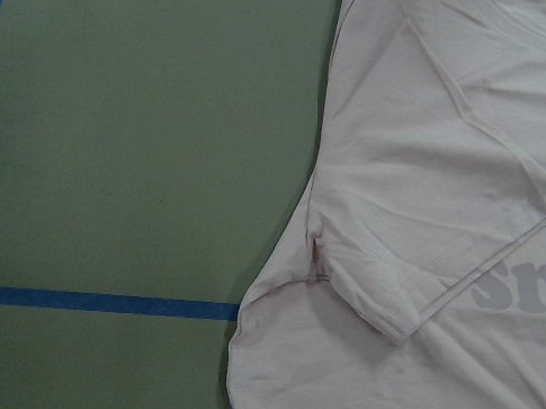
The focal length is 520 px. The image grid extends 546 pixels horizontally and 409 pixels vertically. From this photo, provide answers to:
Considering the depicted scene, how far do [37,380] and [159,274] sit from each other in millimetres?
84

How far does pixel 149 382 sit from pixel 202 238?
0.088 m

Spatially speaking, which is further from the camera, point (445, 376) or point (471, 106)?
point (471, 106)

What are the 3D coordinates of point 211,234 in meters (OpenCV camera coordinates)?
(-0.038, 0.019, 0.322)

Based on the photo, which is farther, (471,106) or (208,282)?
(471,106)

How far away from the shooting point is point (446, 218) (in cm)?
33.9

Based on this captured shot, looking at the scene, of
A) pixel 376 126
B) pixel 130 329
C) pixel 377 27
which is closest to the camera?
pixel 130 329

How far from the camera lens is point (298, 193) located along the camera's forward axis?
0.340 meters

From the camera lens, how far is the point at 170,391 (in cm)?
28.3

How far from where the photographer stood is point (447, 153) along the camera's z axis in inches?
14.21

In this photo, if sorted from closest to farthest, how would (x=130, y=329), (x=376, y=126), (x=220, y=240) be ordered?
(x=130, y=329) → (x=220, y=240) → (x=376, y=126)

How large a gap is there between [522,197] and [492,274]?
0.206 ft

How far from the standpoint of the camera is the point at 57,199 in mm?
320

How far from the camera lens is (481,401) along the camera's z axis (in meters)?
0.296

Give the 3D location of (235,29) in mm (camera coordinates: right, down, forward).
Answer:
(-27, -128, 387)

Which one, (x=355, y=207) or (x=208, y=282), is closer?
(x=208, y=282)

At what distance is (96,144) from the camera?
33.7 cm

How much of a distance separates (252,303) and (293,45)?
19.5 cm

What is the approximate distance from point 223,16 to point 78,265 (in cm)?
20.9

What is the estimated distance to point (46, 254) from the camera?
306mm

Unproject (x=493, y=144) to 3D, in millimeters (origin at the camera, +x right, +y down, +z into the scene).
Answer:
(155, -42, 368)

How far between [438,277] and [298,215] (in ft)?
0.309

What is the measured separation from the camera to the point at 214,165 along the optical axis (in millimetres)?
341
